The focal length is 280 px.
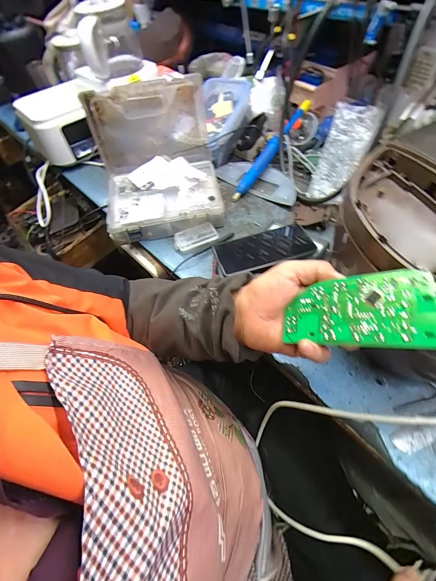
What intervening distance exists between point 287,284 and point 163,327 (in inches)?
6.49

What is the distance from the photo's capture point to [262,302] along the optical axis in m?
0.295

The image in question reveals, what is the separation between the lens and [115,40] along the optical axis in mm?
640

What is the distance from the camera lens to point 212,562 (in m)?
0.237

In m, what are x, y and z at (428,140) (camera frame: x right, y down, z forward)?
(0.273, -0.195, 0.360)

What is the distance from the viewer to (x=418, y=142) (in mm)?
365

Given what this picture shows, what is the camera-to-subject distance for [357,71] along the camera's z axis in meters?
0.683

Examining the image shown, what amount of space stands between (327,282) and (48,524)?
282 mm

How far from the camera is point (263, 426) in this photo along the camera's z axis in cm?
52.0

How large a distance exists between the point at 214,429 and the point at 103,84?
2.724 ft

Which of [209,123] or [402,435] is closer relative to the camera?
[402,435]

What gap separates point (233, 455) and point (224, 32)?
42.07 inches

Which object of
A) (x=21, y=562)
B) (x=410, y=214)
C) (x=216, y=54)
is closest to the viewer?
(x=21, y=562)

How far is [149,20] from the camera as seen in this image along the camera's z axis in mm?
921

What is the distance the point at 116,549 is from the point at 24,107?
0.903 meters

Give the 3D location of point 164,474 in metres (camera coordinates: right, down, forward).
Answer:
(-0.043, 0.148, 0.223)

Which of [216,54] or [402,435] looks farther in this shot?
[216,54]

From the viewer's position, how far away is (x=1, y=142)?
1080 mm

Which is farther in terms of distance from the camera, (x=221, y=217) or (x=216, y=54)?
(x=216, y=54)

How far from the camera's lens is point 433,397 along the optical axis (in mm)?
366

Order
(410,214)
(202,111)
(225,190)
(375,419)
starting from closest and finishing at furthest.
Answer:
(410,214), (375,419), (202,111), (225,190)

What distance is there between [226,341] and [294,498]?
394 millimetres

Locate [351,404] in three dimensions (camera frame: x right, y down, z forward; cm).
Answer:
(18.1, 15.5, 37.6)
